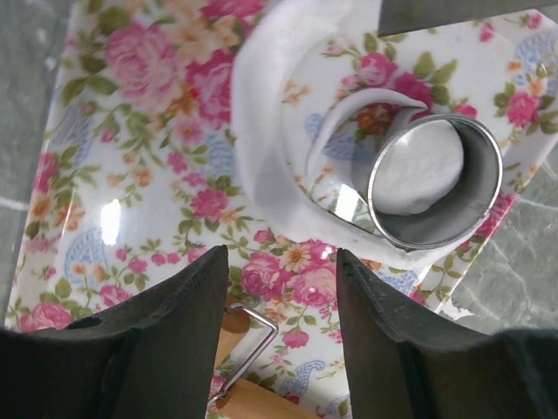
Splitting the photo down the middle, which half would be wrong to throw away if the broad dark blade at column 404, row 17 is needed, left or right? right
Was the camera aimed too far left to have the flowered tray at column 139, row 201 centred? no
